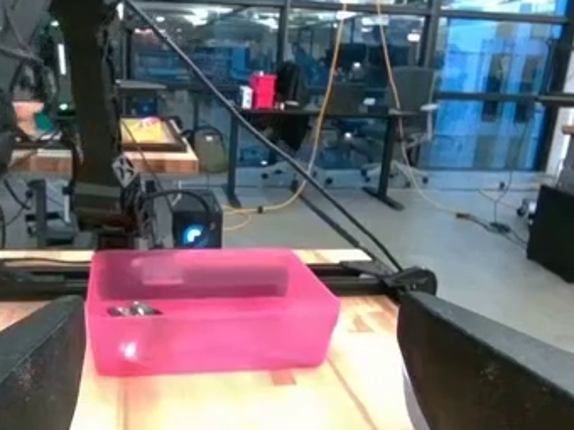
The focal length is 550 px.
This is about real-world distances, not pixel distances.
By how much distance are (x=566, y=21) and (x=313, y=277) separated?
5.29m

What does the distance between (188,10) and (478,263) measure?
2.79 metres

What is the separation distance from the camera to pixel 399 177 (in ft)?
17.04

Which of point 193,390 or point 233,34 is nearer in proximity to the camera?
point 193,390

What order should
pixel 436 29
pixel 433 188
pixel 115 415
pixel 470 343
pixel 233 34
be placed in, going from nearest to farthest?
pixel 470 343 → pixel 115 415 → pixel 233 34 → pixel 436 29 → pixel 433 188

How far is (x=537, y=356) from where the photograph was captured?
86 mm

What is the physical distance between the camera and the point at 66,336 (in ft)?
0.29

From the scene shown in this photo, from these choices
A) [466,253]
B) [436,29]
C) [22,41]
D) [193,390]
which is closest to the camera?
[22,41]

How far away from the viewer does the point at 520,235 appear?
4082 millimetres

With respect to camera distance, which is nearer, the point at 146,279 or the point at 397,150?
the point at 146,279

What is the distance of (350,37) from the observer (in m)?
4.59

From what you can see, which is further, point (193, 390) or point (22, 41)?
point (193, 390)

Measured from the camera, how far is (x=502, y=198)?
4.94 metres

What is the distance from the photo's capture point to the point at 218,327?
524mm

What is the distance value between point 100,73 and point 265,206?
3.64 m

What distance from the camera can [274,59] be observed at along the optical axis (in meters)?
4.46

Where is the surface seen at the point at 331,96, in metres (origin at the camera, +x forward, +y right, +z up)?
(4.194, 0.311, 0.874)

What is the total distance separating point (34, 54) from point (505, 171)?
5.40 metres

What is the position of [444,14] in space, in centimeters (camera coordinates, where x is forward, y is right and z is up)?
(489.1, 129.6, 168.5)

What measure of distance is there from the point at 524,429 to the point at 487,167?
5534 millimetres

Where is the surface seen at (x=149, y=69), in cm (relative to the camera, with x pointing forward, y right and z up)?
(410.3, -105.4, 110.6)

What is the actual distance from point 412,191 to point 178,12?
2564 mm

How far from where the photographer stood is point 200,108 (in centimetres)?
437.9
